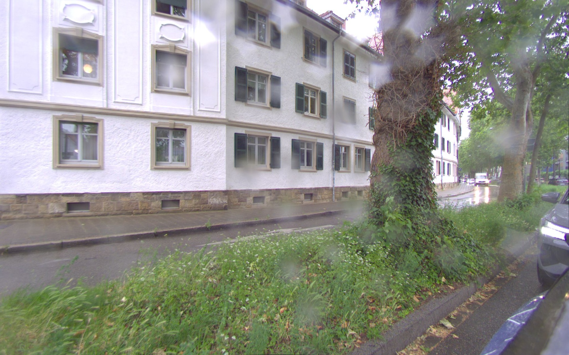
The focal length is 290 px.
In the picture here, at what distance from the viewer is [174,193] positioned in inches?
467

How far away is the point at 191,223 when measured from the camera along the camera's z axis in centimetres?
942

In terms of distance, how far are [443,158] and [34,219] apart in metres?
37.7

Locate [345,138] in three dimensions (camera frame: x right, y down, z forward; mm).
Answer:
(4085, -2187, 18526)

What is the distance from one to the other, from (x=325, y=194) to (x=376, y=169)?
12.3m

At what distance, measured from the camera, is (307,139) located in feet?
53.2

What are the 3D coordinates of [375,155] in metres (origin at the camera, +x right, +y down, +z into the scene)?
(1.64, -0.31, 5.09)

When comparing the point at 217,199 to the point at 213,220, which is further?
the point at 217,199

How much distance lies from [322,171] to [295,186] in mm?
2363

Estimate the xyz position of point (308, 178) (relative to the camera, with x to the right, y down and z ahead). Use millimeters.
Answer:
(1565, 227, 16317)

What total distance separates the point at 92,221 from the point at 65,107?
13.7 ft

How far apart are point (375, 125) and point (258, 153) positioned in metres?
9.69

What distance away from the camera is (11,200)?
9778 mm

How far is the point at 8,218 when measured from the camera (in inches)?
383

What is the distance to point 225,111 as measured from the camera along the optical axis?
42.7 feet

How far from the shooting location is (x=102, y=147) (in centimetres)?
1091

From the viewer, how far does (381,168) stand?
494cm

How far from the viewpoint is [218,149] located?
499 inches

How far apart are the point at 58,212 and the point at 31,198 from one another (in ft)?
2.98

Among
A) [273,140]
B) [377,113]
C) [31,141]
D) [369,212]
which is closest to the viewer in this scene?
[369,212]

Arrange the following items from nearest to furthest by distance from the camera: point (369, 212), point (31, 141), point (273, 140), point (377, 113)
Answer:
point (369, 212)
point (377, 113)
point (31, 141)
point (273, 140)

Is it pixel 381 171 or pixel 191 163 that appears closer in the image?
pixel 381 171

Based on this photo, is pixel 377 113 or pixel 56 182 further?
pixel 56 182
